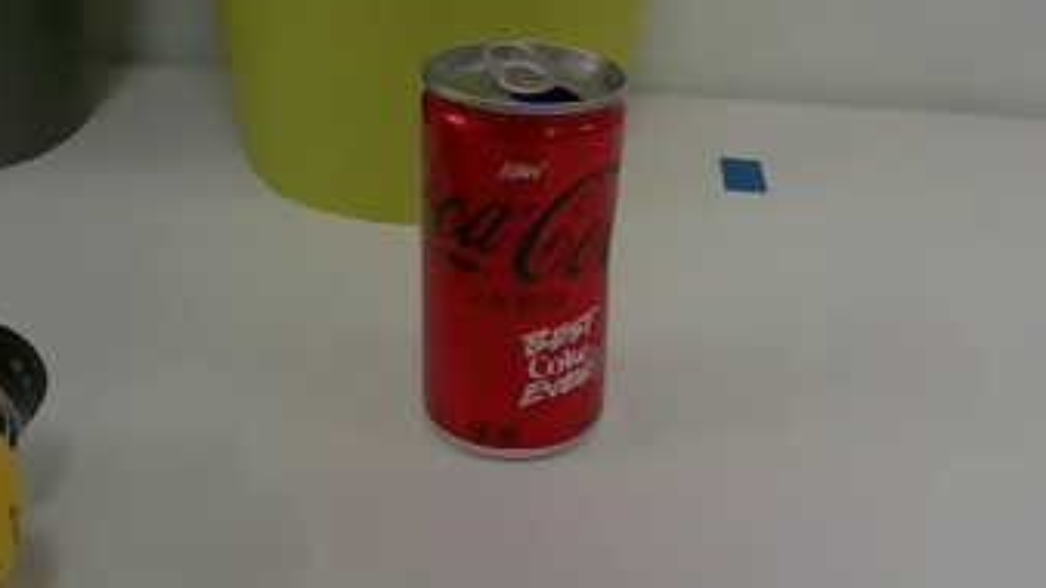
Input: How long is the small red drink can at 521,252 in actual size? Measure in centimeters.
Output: 11.1 centimeters.
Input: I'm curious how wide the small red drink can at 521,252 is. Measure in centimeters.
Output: I'd estimate 4.9 centimeters.
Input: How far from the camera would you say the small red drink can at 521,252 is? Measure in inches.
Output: Looks like 12.0 inches.
